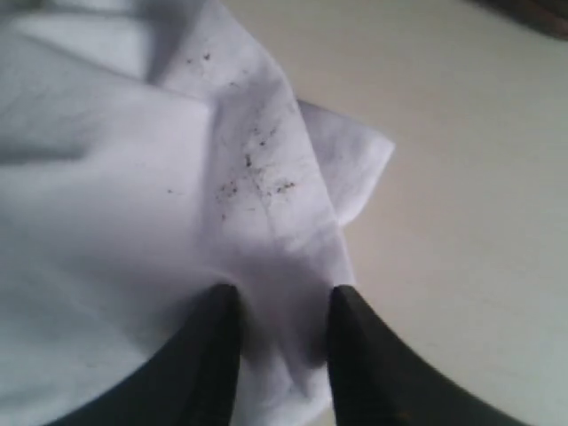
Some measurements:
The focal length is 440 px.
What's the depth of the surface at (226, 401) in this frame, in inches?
About 3.9 in from the camera.

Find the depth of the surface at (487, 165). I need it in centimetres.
The depth is 14.7 cm.

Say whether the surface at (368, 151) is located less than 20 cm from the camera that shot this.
yes

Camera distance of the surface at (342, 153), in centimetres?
I'd say 13.7 cm.

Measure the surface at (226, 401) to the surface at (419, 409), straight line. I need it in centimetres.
Somewhere around 4.9 cm.

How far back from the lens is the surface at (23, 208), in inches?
I'd say 4.9 in.

